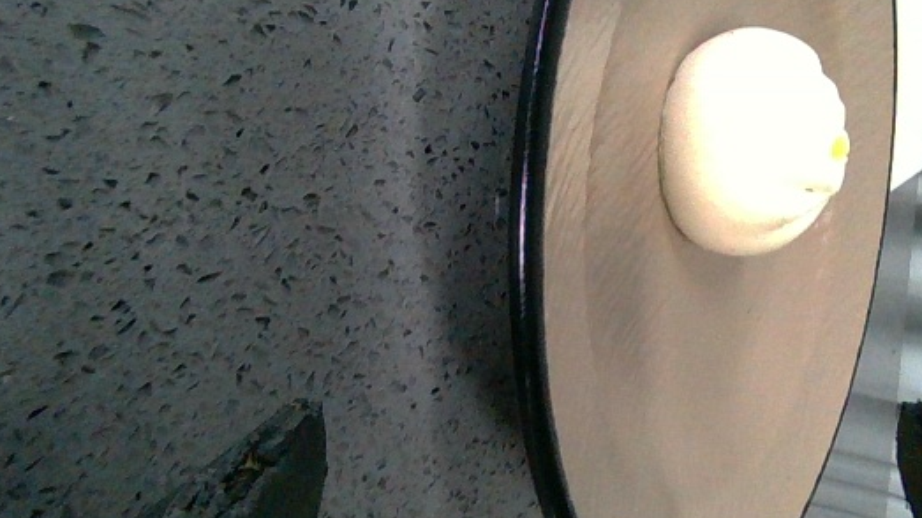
Hey, how wide's the bun?
0.044 m
At what distance from the camera does the bun appear?
It's 0.160 m away.
